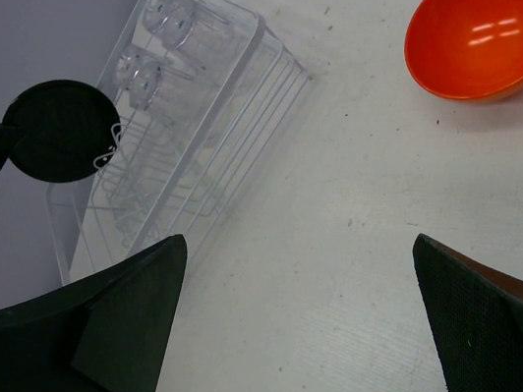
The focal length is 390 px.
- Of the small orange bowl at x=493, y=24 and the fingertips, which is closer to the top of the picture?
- The small orange bowl at x=493, y=24
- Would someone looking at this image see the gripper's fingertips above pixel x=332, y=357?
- Yep
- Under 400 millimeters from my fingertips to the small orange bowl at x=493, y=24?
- Yep
